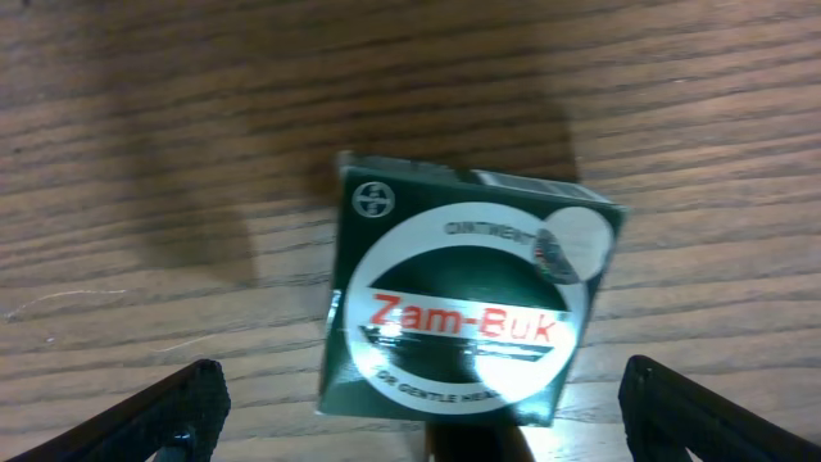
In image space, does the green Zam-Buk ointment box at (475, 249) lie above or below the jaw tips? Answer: above
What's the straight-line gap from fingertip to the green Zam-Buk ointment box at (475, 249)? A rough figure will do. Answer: 3 centimeters
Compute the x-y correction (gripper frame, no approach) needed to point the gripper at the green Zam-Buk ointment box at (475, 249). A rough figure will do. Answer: right: 1 centimeter, up: 3 centimeters
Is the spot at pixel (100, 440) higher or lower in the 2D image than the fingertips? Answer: lower
